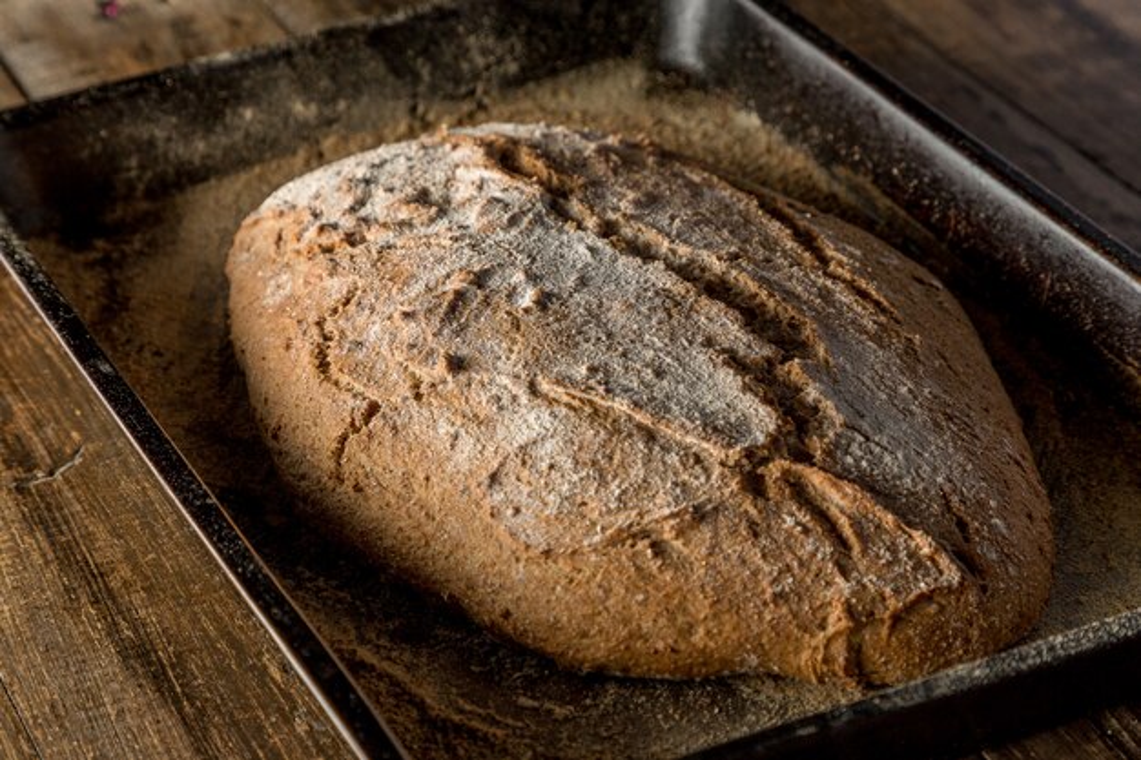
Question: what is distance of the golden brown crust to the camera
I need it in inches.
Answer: Looks like 21.8 inches.

